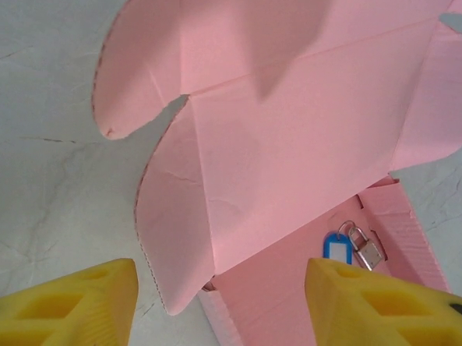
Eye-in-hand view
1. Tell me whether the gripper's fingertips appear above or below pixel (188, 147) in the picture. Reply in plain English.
In the picture, the gripper's fingertips are below pixel (188, 147).
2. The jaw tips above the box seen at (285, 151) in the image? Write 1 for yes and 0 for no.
0.
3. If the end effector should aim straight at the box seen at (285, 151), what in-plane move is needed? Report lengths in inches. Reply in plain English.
Adjust 1.1 inches to the right and 0.6 inches up.
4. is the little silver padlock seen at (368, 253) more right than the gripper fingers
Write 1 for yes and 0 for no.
1
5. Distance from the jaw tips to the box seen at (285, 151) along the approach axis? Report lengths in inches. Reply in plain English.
I'd say 2.2 inches.
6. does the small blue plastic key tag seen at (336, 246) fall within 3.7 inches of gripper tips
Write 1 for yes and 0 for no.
0
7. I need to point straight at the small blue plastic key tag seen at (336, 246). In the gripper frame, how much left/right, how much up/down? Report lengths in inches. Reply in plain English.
The alignment correction needed for the small blue plastic key tag seen at (336, 246) in gripper coordinates is 3.5 inches to the right and 3.4 inches down.
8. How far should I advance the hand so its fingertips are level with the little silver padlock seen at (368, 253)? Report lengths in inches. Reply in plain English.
4.3 inches forward.
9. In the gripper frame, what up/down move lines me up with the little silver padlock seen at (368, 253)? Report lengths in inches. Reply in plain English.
The TCP, moving up or down in the end effector's frame to center on the little silver padlock seen at (368, 253), needs to go 3.7 inches down.
